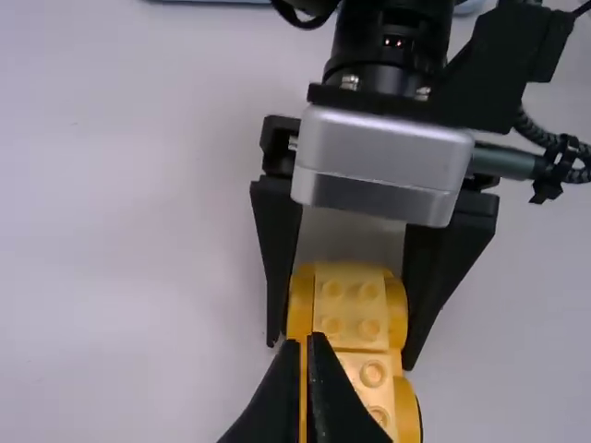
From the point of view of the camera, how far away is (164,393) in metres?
0.172

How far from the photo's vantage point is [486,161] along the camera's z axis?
0.124 m

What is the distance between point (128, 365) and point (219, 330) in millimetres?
47

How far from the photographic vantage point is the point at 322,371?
7.1 centimetres

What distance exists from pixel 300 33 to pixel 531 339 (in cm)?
31.8

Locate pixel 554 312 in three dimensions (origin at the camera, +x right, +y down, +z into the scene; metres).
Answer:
(0.139, 0.048, 0.197)

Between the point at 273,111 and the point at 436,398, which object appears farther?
the point at 273,111

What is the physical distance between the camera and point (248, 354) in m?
0.182

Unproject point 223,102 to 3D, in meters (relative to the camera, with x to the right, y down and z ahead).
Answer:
(-0.064, -0.099, 0.290)

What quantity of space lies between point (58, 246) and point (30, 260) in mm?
16

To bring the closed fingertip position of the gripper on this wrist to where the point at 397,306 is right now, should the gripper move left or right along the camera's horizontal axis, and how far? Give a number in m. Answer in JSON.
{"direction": "right", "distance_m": 0.042}

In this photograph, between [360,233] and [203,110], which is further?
[203,110]

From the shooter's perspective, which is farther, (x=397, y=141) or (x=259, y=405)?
(x=397, y=141)

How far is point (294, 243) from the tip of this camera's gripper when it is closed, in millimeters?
65

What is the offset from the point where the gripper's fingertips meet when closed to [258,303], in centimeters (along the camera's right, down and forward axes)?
(-2.5, 0.8, 10.3)

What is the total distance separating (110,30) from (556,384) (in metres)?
0.448

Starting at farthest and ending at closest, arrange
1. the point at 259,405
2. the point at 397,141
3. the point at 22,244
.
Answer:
the point at 22,244 → the point at 397,141 → the point at 259,405

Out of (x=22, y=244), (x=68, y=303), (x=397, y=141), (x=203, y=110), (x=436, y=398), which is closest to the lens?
(x=397, y=141)

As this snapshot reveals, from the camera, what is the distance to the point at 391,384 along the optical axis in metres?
0.140

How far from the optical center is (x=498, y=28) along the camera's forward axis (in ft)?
0.344

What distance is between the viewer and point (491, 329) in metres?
0.191

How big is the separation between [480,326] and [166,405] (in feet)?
0.539

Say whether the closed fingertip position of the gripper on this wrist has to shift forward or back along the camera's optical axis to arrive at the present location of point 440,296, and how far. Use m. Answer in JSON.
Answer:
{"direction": "forward", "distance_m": 0.059}

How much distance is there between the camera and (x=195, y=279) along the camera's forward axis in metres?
0.205

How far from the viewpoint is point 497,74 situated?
10.5 centimetres

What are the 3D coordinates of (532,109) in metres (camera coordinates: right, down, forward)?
(0.187, -0.094, 0.291)

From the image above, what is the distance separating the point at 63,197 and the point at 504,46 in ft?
0.841
